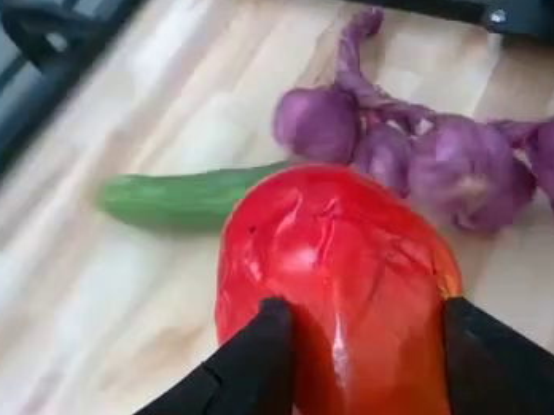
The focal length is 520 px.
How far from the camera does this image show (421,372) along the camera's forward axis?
0.303ft

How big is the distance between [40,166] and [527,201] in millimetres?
349

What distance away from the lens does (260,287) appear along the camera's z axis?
0.361ft

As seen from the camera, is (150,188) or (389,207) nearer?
(389,207)

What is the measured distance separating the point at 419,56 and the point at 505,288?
0.18 metres

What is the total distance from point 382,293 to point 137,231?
28.4 centimetres

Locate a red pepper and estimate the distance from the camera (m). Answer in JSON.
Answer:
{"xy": [333, 288], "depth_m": 0.097}

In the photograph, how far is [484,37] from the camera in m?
0.35

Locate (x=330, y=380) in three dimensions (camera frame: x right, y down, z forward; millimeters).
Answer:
(10, 32, 93)

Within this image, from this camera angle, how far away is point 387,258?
0.332 feet

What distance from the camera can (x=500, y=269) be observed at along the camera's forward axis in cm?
27.4

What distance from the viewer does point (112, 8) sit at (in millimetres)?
465

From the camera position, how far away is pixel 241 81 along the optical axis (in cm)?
39.8

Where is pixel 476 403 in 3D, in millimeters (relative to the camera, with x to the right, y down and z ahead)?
(32, 31, 77)

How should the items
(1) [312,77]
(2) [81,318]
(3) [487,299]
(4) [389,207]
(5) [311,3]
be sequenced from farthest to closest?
(5) [311,3] > (1) [312,77] > (2) [81,318] > (3) [487,299] > (4) [389,207]

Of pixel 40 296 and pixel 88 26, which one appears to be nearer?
pixel 40 296

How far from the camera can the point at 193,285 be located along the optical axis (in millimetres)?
325

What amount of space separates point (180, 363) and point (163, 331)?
0.080 feet
